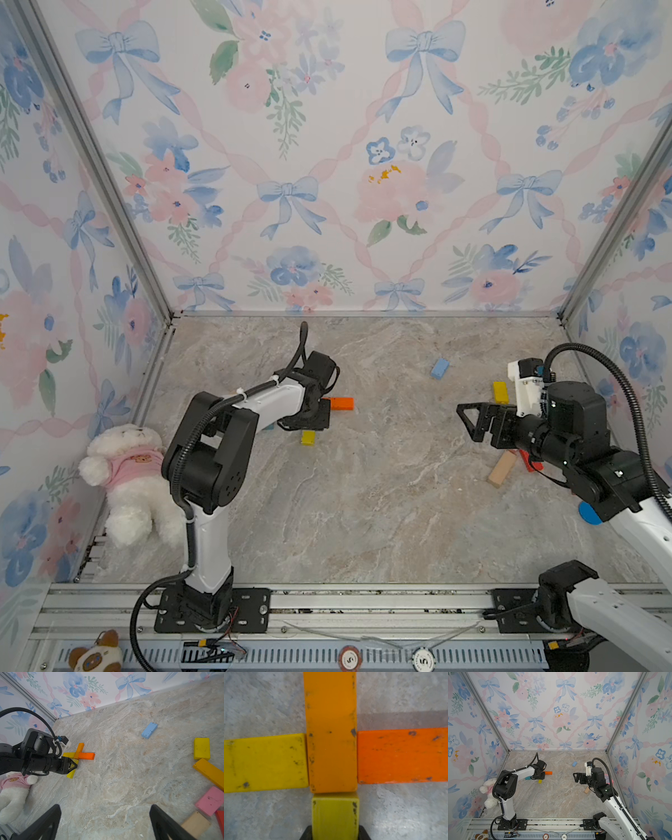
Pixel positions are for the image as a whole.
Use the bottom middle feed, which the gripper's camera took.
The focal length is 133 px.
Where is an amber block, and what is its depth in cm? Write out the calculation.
Position in the image: (329, 712)
Edge pixels: (305, 713), (356, 713)
Apparent span = 356 − 305 = 51 px
True span ≈ 2.7 cm
Depth = focal length × true span ÷ apparent span = 133 × 2.7 ÷ 51 = 7.0 cm
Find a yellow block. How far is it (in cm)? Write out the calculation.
Position in the image: (230, 764)
Edge pixels: (227, 740), (231, 792)
Apparent span = √((231 − 227)² + (792 − 740)²) = 52 px
True span ≈ 2.8 cm
Depth = focal length × true span ÷ apparent span = 133 × 2.8 ÷ 52 = 7.2 cm
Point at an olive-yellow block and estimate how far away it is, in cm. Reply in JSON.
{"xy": [334, 811], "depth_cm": 7.7}
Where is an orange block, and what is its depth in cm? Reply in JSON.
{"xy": [436, 754], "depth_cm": 7.3}
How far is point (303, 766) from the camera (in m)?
0.074
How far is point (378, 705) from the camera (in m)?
0.083
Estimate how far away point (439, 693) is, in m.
0.082
